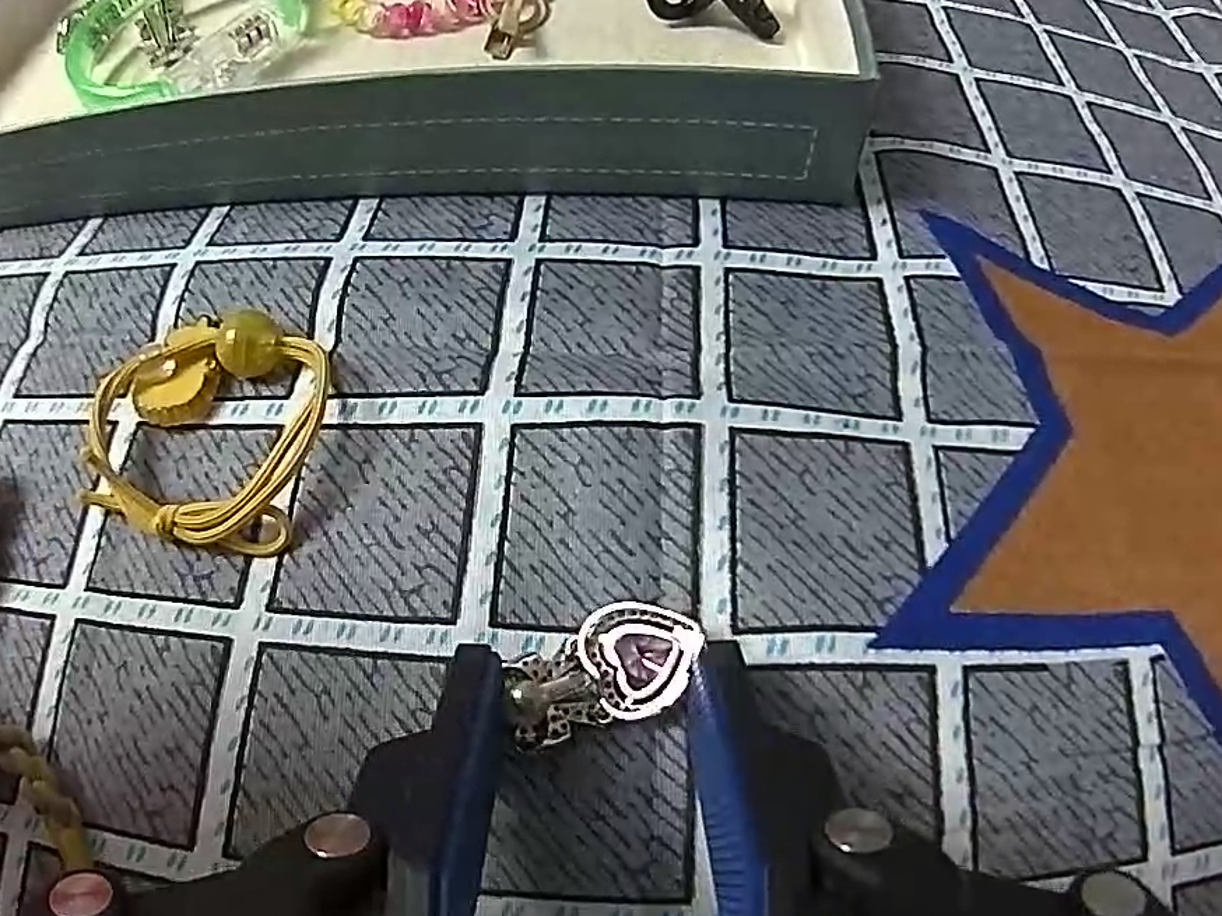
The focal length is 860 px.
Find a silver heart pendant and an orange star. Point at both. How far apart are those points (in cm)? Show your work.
Silver heart pendant: pixel (632, 648), depth ≈ 13.4 cm
Orange star: pixel (1176, 508), depth ≈ 14.4 cm
Gap in the image plane ≈ 11.3 cm
Depth gap = 14.4 − 13.4 = 1.0 cm
Distance = √(gap in the image plane² + depth gap²) = √(11.3² + 1.0²) = 11.3 cm
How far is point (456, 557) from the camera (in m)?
0.14
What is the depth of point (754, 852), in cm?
7.5
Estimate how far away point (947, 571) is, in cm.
13.9
